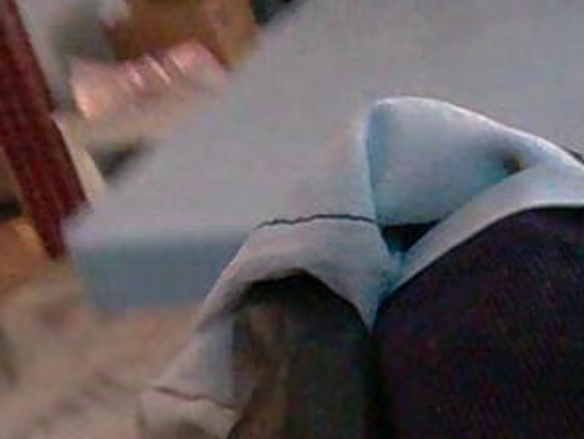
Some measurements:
### Pick the farther one: the surface at x=347, y=172 or the surface at x=520, y=312.
Of the surface at x=347, y=172 and the surface at x=520, y=312, the camera is farther from the surface at x=347, y=172.

### Pick the farther one: the surface at x=217, y=335 or the surface at x=472, y=343.
Of the surface at x=217, y=335 and the surface at x=472, y=343, the camera is farther from the surface at x=217, y=335.

### Could you estimate how far the surface at x=295, y=262 is from the camera?
Measured from the camera, the surface at x=295, y=262 is 0.08 m away.

### Guess how far the surface at x=374, y=412 is from the lens.
The camera is separated from the surface at x=374, y=412 by 0.07 m.

### The surface at x=533, y=266 to the surface at x=217, y=335, how far?
The distance from the surface at x=533, y=266 to the surface at x=217, y=335 is 0.04 m.

### How far is the surface at x=533, y=266 from where the picture was taken?
The distance from the camera to the surface at x=533, y=266 is 0.07 m.

